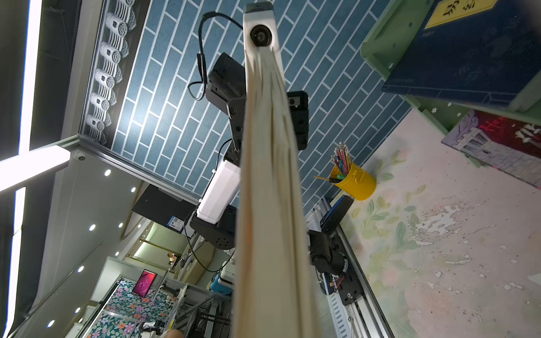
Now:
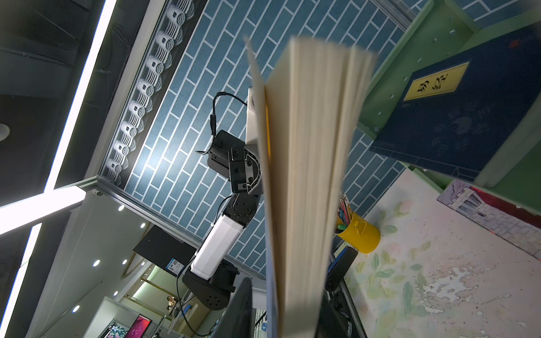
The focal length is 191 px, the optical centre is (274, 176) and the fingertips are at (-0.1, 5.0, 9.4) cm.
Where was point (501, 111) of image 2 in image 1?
out of view
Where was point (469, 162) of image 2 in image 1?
[504, 86]
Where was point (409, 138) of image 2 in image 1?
[431, 70]
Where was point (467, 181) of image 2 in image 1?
[500, 107]
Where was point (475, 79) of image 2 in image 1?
out of view
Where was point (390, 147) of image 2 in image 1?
[407, 83]
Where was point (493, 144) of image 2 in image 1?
[536, 63]
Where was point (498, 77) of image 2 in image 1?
out of view
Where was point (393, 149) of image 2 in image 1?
[411, 85]
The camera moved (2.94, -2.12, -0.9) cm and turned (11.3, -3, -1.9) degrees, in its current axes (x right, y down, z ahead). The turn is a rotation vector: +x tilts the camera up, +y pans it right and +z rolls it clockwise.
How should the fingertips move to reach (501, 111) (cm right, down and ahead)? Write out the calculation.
Same point in image 1: out of view, so can't triangulate
Depth ≈ 15.9 cm
Right of the camera ≈ 18.9 cm
Down from the camera ≈ -5.2 cm
From the fingertips = (right, down, depth) - fingertips = (18.9, -5.2, 15.9) - (-0.1, 5.0, 9.4) = (19.0, -10.2, 6.5) cm
Between the fingers? no
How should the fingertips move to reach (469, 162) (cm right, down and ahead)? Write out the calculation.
Same point in image 1: (504, 86)
Lens distortion: small
With the camera's turn undone = (504, 86) rotated by (-11.3, 3, 1.9) degrees = (515, 132)
Disparity in x = 515 - 469 = 46 px
Pixels from centre = 515 - 274 = 241 px
Depth = (focal length × move right - pixels from centre × move ahead) / disparity = (191 × 2.94 - 241 × (-0.9)) / 46 = (561.54 - (-216.9)) / 46 = 778.44 / 46 = 16.9 cm
Right of the camera = (x - centre x) × depth / focal length = (469 - 274) × 16.9 / 191 = 17.3 cm
Down from the camera = (y - centre y) × depth / focal length = (162 - 176) × 16.9 / 191 = -1.2 cm
From the fingertips = (right, down, depth) - fingertips = (17.3, -1.2, 16.9) - (-0.1, 5.0, 9.4) = (17.4, -6.2, 7.5) cm
Between the fingers? no
